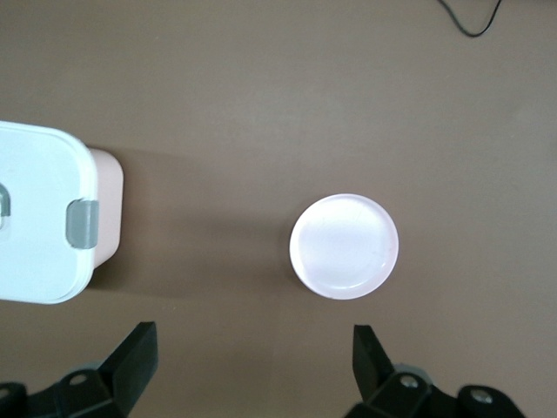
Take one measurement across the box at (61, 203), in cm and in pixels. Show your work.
Actual size ≈ 23.5 cm
Opposite edges: (61, 131), (61, 302)
Size in pixels = 302 − 131 = 171 px
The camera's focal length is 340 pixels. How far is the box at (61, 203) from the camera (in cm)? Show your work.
Distance from the camera = focal length × actual size ÷ size in pixels = 340 × 23.5 ÷ 171 = 46.7 cm
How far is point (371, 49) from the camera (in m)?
0.556
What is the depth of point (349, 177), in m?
0.583
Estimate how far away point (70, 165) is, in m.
0.433
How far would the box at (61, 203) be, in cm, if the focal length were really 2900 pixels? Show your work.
Distance from the camera = focal length × actual size ÷ size in pixels = 2900 × 23.5 ÷ 171 = 398.5 cm
